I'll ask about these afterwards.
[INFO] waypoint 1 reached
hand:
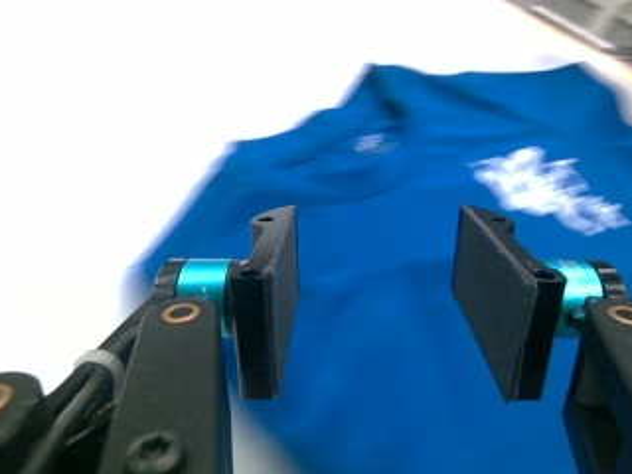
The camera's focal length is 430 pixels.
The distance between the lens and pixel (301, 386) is fifteen centimetres.
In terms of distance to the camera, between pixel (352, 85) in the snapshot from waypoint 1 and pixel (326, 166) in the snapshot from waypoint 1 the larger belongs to pixel (352, 85) in the snapshot from waypoint 1.
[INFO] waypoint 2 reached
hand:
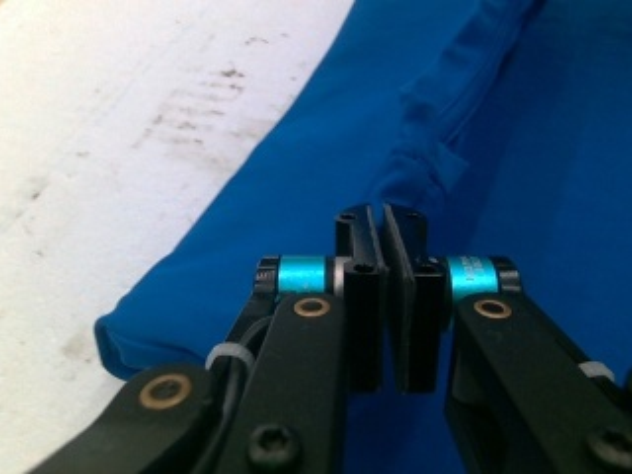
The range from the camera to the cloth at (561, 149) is eighteen centimetres.
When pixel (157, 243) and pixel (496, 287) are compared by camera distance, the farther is pixel (157, 243).
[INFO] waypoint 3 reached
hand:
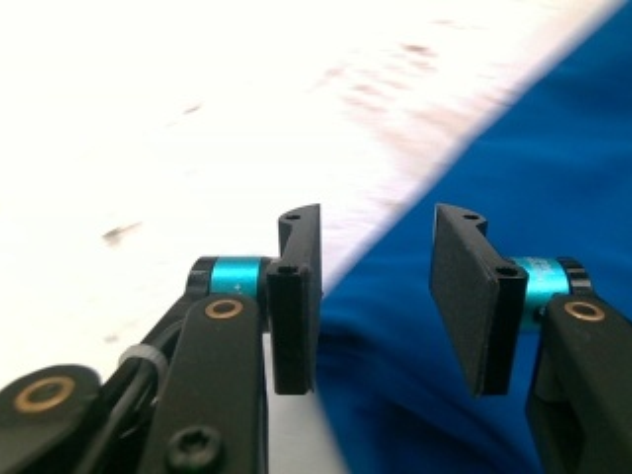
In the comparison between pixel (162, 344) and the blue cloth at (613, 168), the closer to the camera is pixel (162, 344).
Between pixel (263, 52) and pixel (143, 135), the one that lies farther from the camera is pixel (263, 52).
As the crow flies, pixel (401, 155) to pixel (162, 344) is fifteen centimetres.
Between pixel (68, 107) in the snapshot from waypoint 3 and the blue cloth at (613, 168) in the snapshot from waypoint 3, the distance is twenty-six centimetres.
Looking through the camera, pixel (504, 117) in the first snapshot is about thirty centimetres away.
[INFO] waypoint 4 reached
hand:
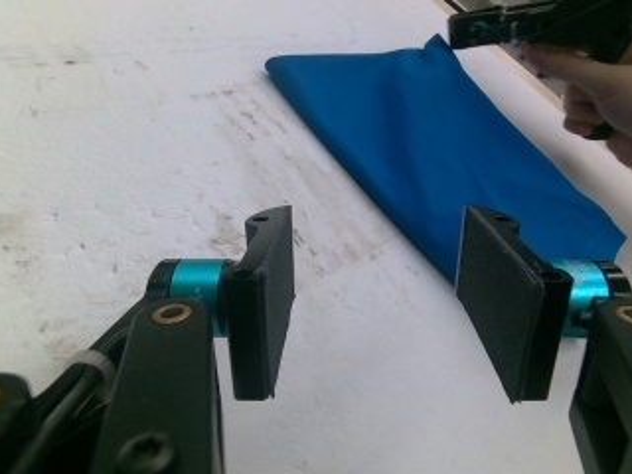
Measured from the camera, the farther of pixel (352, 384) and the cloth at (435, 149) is the cloth at (435, 149).
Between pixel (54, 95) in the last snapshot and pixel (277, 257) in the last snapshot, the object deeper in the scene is pixel (54, 95) in the last snapshot.
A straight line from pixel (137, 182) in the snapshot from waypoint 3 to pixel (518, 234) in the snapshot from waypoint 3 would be sixteen centimetres long.
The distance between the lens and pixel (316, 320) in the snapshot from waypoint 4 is seventeen centimetres.
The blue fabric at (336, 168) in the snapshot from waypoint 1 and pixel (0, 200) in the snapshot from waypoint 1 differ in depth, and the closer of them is pixel (0, 200) in the snapshot from waypoint 1.
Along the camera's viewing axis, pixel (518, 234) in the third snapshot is seventeen centimetres out.
